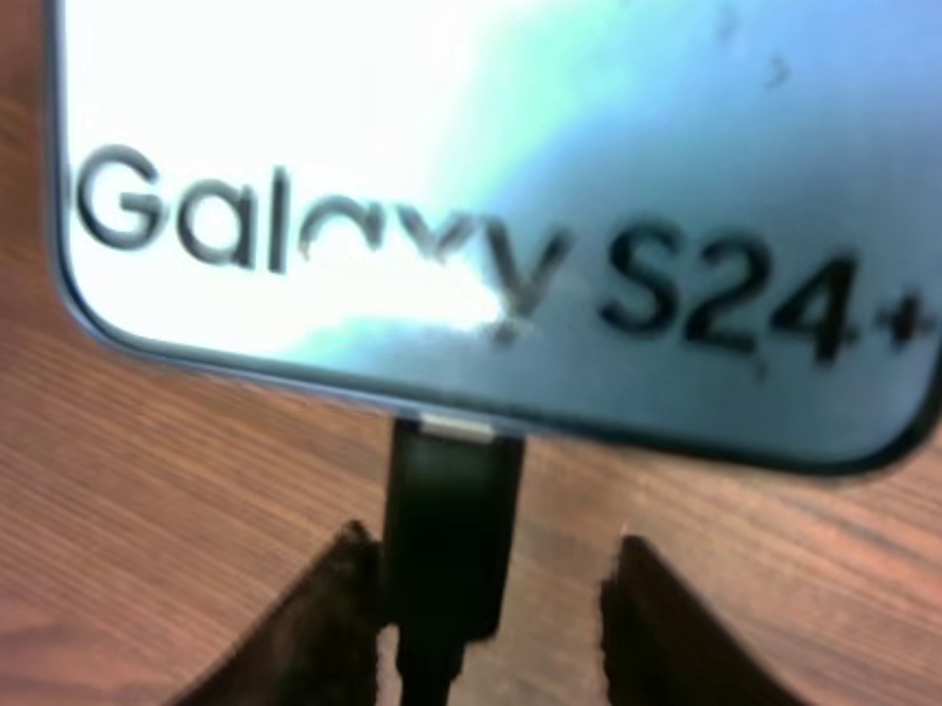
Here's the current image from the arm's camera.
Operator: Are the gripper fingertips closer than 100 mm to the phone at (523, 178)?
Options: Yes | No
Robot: Yes
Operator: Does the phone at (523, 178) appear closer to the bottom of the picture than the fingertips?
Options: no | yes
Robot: no
